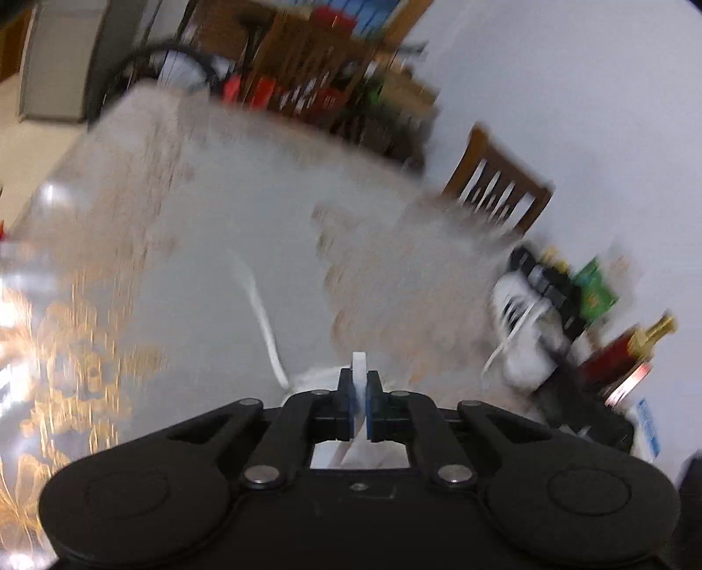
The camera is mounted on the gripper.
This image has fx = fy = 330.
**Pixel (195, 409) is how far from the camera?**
Maybe 0.194 metres.

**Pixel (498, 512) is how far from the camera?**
Maybe 0.047 metres.

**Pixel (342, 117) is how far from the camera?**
Maybe 1.416 metres.

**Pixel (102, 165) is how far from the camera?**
Maybe 0.256 metres.

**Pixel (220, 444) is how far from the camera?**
Maybe 0.069 metres.

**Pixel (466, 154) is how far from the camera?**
Maybe 0.769 metres.

